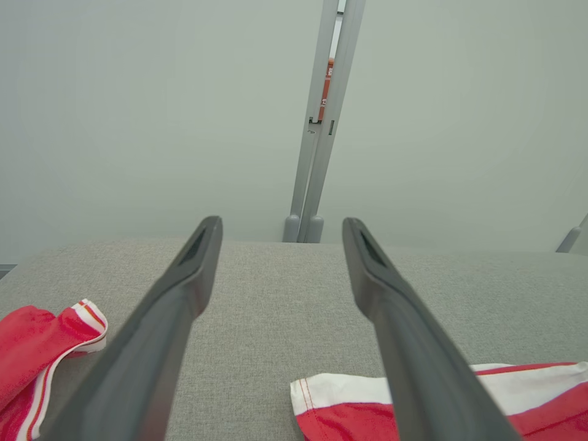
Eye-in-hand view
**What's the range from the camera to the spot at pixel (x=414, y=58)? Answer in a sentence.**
From the viewpoint of this photo, the spot at pixel (x=414, y=58) is 654 millimeters away.

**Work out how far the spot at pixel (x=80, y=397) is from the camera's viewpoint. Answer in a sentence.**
The spot at pixel (x=80, y=397) appears at a camera distance of 50 millimeters.

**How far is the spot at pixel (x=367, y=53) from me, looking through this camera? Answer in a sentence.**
The camera is separated from the spot at pixel (x=367, y=53) by 631 millimeters.

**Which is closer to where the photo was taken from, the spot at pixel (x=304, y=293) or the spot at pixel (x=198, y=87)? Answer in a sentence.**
When the spot at pixel (x=304, y=293) and the spot at pixel (x=198, y=87) are compared by distance to the camera, the closer is the spot at pixel (x=304, y=293).

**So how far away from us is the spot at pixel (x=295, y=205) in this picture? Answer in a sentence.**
The spot at pixel (x=295, y=205) sits 800 millimeters from the camera.

